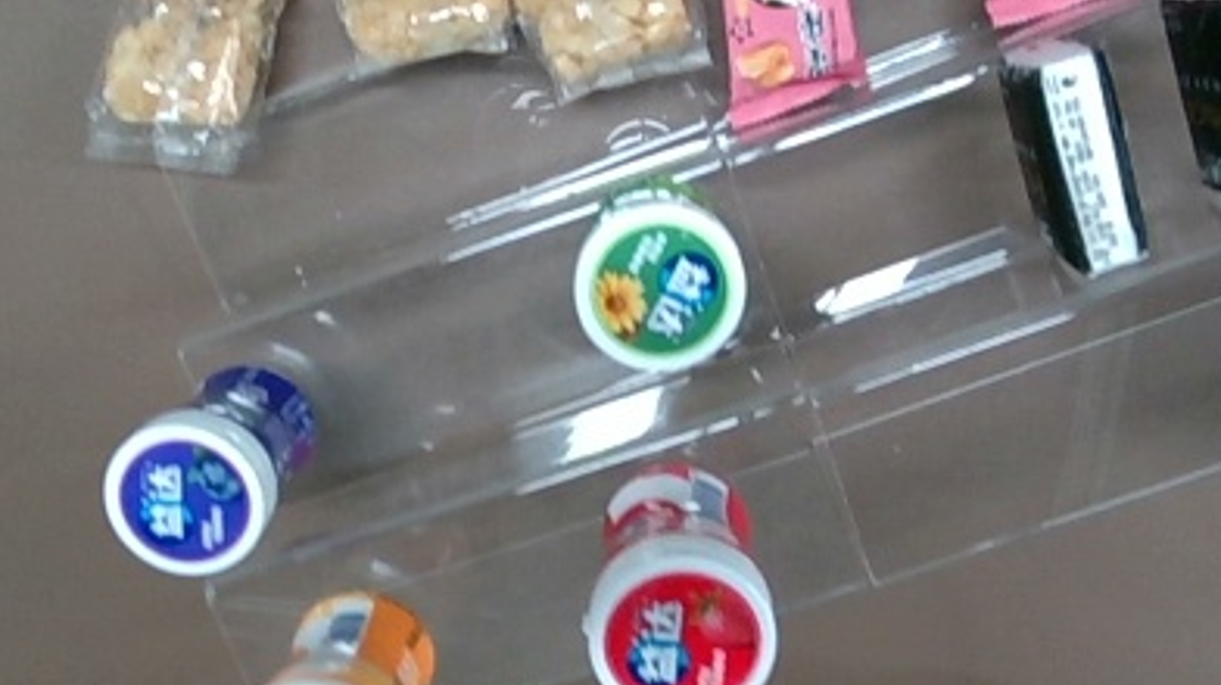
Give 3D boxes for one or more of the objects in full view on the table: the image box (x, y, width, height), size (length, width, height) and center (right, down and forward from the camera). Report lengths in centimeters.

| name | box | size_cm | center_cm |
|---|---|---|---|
| blue labeled bottle | [103, 367, 212, 209] | [5.6, 5.4, 16.9] | [-14.0, 3.3, 48.6] |

